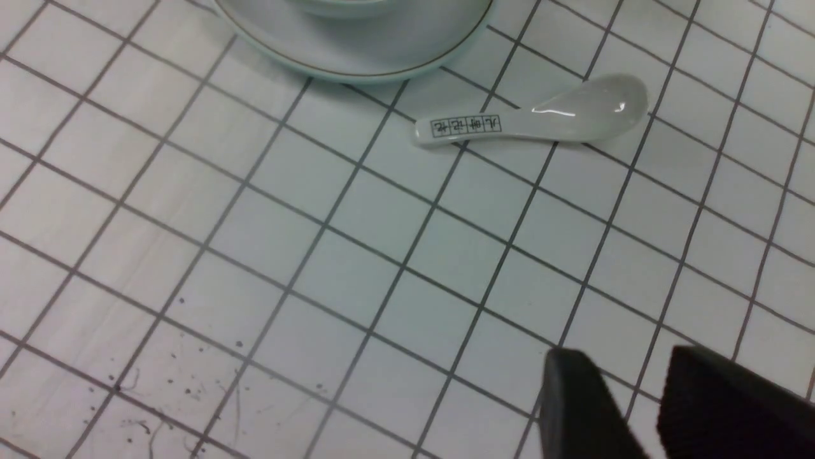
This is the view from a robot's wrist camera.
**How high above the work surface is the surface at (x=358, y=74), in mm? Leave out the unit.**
15

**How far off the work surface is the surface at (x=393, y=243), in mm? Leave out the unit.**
0

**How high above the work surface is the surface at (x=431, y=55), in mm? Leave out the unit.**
16

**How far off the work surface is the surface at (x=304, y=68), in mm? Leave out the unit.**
17

